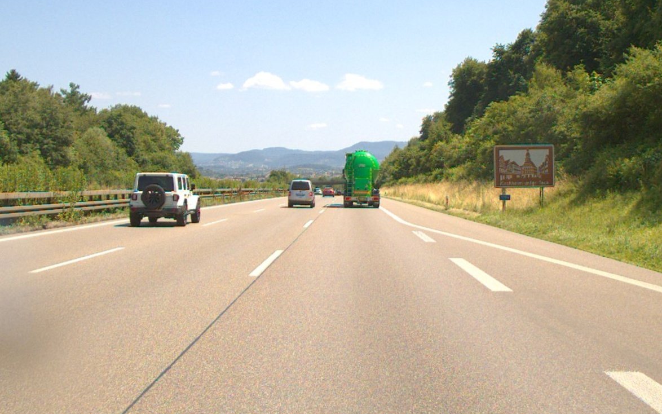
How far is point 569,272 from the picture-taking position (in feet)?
53.2

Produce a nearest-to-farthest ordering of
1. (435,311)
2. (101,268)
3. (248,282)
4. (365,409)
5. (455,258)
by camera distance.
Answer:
(365,409) < (435,311) < (248,282) < (101,268) < (455,258)

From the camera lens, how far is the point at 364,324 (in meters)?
10.2

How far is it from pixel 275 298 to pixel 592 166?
3696 cm

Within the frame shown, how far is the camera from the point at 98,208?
37.3m

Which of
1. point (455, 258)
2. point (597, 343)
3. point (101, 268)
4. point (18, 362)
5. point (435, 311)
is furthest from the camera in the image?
point (455, 258)

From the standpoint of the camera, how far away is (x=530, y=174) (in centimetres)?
4522

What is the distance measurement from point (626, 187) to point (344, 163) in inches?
1115

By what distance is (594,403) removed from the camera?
6.47m

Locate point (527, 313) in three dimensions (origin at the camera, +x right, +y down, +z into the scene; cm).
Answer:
(238, 123, 1101)

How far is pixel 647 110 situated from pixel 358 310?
36.8m

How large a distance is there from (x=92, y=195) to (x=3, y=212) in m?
10.00

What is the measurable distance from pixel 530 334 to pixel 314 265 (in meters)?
8.35

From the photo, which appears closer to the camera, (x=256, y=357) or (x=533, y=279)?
(x=256, y=357)

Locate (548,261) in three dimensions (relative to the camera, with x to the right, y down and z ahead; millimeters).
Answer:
(4406, 1067, 18460)

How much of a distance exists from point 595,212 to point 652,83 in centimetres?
796

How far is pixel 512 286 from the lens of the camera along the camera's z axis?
14101mm

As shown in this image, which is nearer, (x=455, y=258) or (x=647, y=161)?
(x=455, y=258)

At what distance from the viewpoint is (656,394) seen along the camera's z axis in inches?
267

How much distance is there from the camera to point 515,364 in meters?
7.94

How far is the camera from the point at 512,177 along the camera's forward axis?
45.2m

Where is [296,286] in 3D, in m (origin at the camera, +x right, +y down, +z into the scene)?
(-0.52, 1.15, 13.95)

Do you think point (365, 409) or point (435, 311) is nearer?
point (365, 409)
